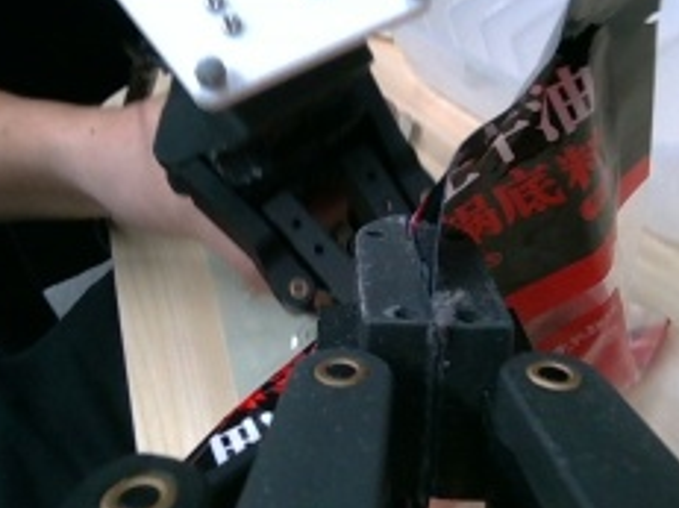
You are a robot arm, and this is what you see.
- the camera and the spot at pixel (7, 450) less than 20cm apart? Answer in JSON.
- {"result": false}
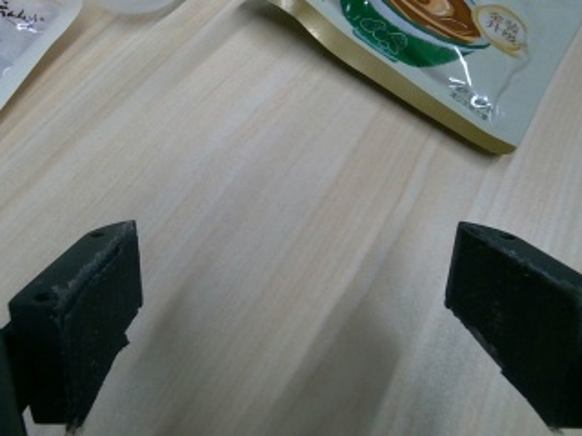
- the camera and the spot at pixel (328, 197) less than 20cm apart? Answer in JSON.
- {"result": true}
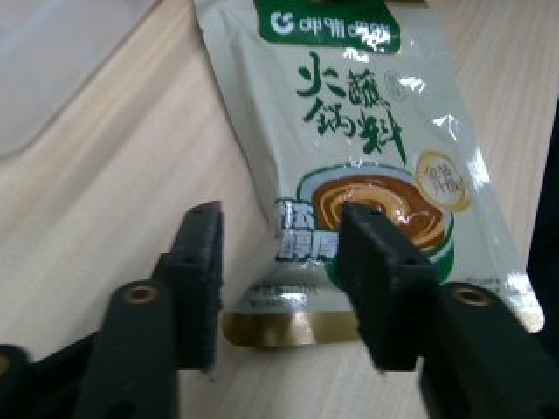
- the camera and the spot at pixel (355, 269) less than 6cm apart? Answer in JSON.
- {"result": false}
